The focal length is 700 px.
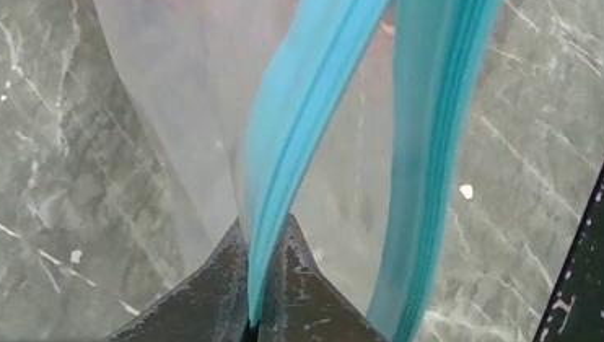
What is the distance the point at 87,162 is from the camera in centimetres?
43.8

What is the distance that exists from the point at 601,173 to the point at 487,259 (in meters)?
0.11

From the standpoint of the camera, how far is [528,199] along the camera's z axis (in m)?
0.46

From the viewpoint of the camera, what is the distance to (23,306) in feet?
1.30

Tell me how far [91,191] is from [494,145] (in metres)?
0.26

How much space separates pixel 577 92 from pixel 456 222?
14.2 centimetres

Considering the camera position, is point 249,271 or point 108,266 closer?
point 249,271

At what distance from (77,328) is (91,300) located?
0.055ft

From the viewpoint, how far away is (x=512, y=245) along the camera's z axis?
17.38 inches

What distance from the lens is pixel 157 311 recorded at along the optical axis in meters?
0.09

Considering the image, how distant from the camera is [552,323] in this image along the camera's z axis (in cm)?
42.1

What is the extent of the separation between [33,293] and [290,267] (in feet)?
1.09

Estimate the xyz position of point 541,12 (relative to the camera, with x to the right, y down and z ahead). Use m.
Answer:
(0.181, -0.120, 0.527)

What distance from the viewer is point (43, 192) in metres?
0.43

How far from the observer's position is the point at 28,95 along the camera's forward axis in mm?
455

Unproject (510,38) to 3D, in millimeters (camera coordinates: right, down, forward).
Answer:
(153, -98, 514)

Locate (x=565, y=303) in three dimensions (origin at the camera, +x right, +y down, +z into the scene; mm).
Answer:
(159, 80, 427)

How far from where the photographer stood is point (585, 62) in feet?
1.67

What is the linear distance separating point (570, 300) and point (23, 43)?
39.1 cm
